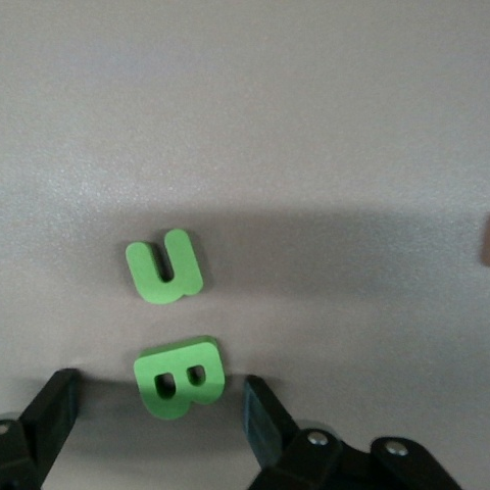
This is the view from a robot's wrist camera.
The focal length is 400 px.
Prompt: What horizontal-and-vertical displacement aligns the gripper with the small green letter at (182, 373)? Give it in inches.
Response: 0.3 inches to the right and 0.8 inches up

